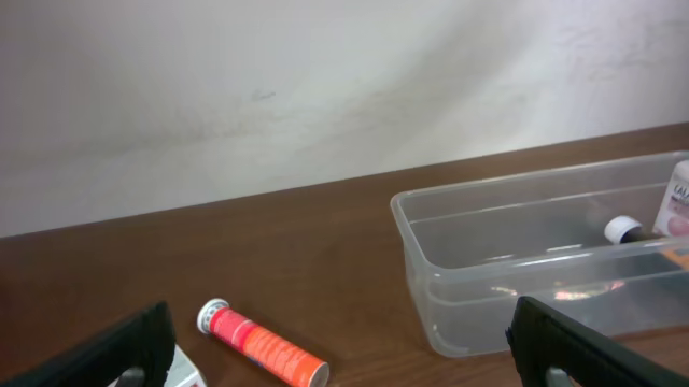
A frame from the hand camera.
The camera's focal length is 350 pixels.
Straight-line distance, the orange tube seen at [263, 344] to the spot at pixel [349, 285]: 118mm.
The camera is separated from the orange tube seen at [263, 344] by 292mm.
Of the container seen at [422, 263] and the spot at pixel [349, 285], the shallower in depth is the container seen at [422, 263].
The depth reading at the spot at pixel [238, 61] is 543mm.
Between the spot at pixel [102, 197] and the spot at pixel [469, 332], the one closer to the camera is the spot at pixel [469, 332].
